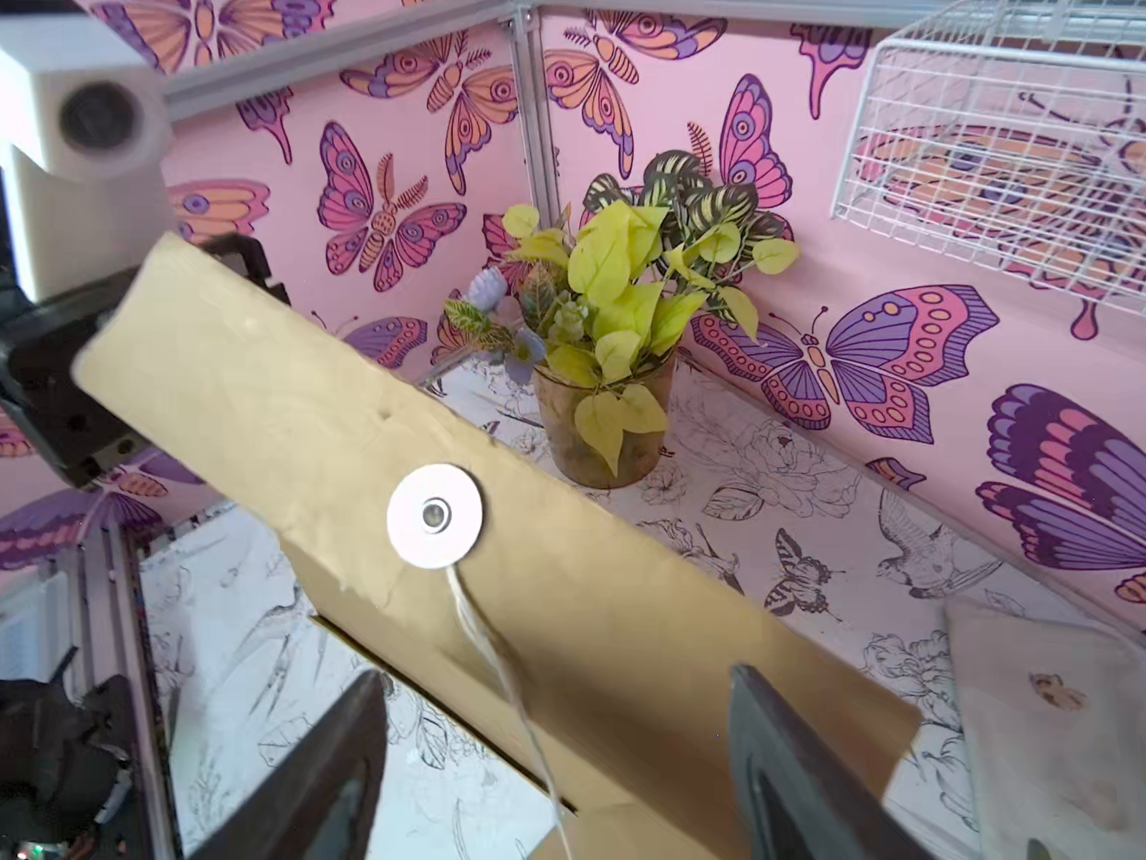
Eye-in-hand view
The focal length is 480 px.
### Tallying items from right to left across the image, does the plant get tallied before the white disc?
Yes.

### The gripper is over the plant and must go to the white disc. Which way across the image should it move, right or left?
Left.

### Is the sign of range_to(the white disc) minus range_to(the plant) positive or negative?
Negative.

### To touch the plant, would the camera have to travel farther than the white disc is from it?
Yes.

